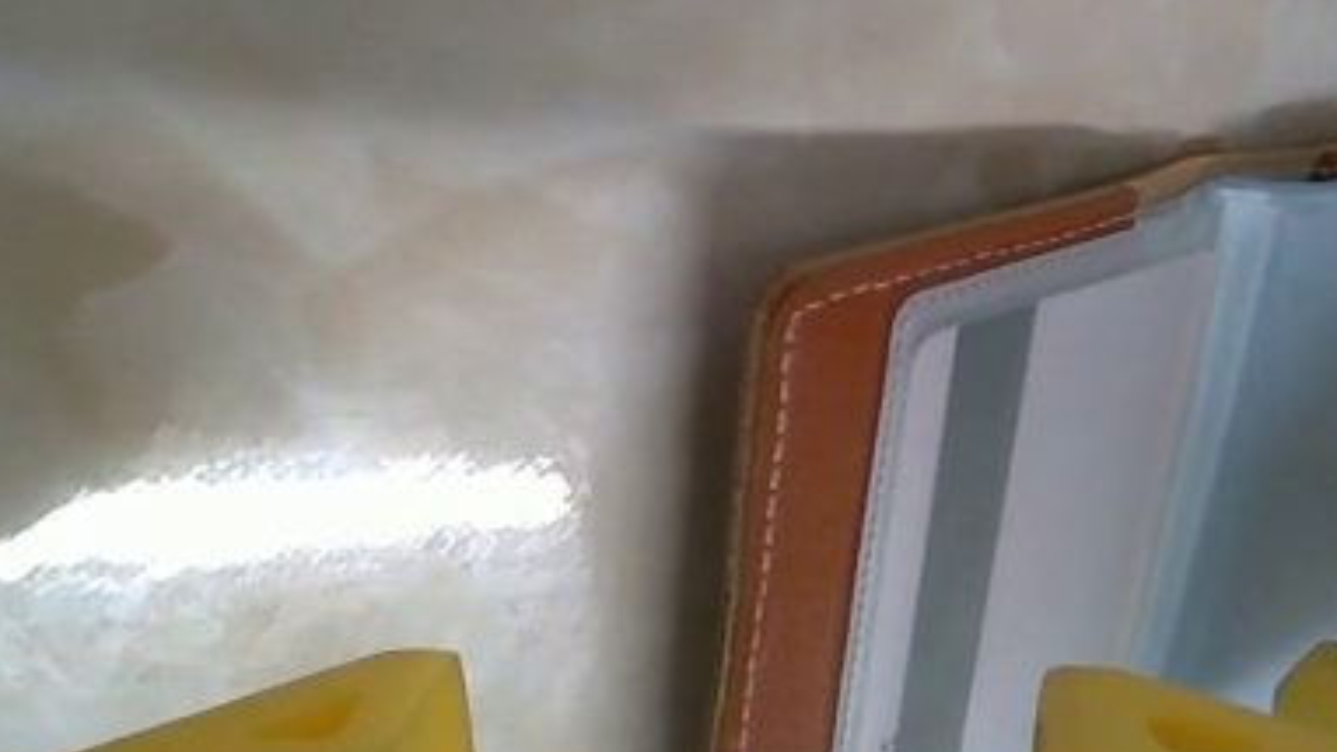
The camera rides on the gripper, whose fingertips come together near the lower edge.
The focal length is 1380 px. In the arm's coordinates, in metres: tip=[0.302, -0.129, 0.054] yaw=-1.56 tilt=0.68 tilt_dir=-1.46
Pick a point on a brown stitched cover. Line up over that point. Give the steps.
Brown stitched cover: at (824, 320)
Going straight down, the gripper lands at: (472, 472)
Gap right in the picture ≈ 0.028 m
Gap up in the picture ≈ 0.013 m
Picture right, in the arm's axes = (cos(yaw), sin(yaw)) = (cos(-1.56), sin(-1.56)) = (0.011, -1.000)
Picture up, in the arm's axes = (-sin(yaw), cos(yaw)) = (1.000, 0.011)
Move = gap right · picture right + gap up · picture up = 0.028 · (0.011, -1.000) + 0.013 · (1.000, 0.011) = (0.013, -0.028) m
Goal = tip + move = (0.302, -0.129) + (0.013, -0.028) = (0.315, -0.157) m
Distance to move = √(0.013² + (-0.028)²) = 0.031 m
Lined up before moving (within 0.02 m)? 0.031 ≥ 0.02, so no
